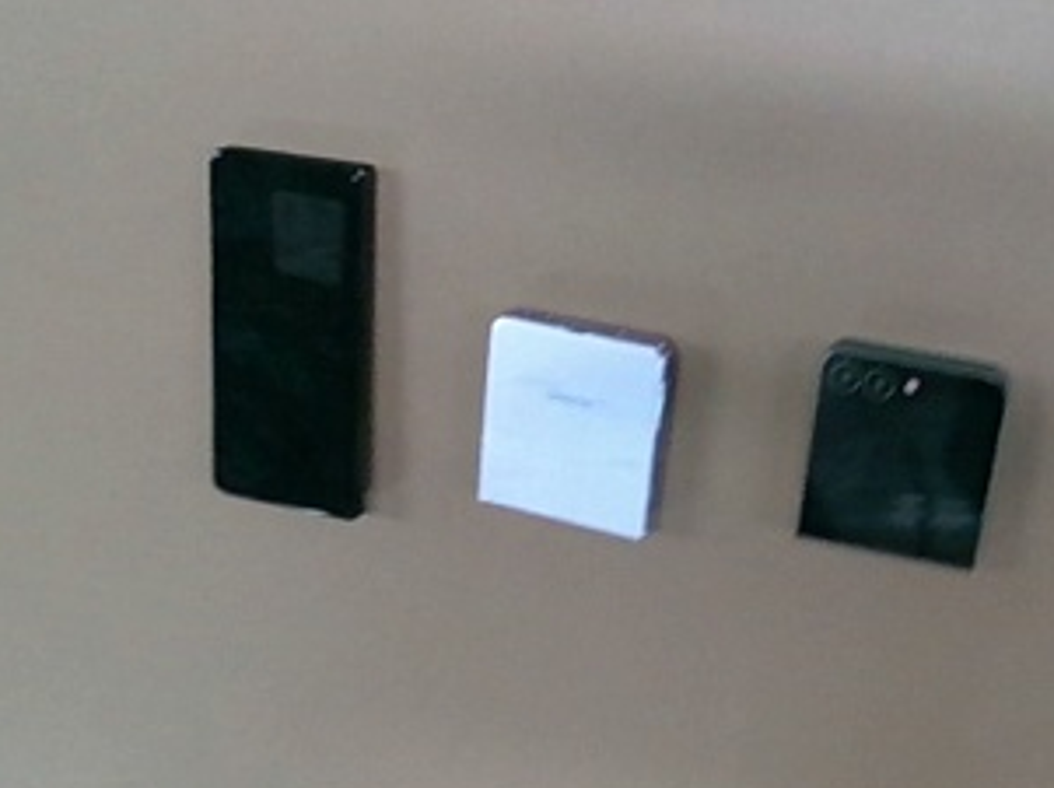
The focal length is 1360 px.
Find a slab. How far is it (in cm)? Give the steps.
Position in the image: (288, 327)
Edge pixels: (294, 155), (294, 506)
Apparent span = 506 − 155 = 351 px
True span ≈ 16.0 cm
Depth = focal length × true span / apparent span = 1360 × 16.0 / 351 = 62.0 cm
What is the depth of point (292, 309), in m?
0.58
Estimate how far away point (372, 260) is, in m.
0.57
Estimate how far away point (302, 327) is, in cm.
58.2
